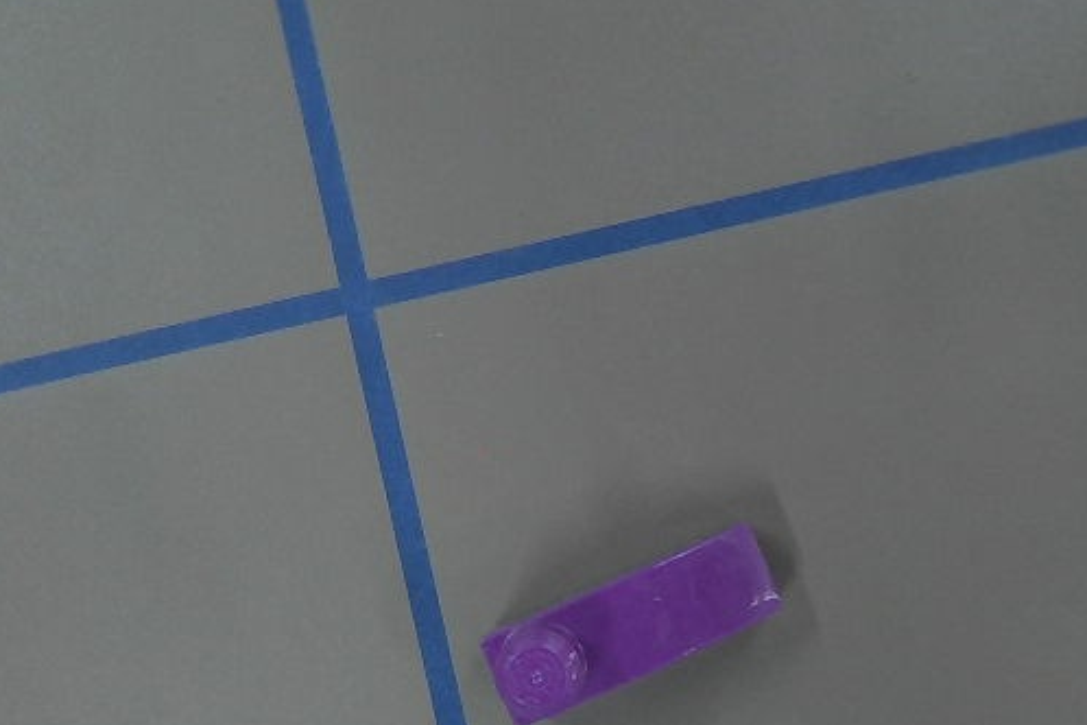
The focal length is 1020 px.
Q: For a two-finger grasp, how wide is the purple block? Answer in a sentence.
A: I'd say 3.0 cm.
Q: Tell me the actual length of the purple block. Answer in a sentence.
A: It measures roughly 9.4 cm.
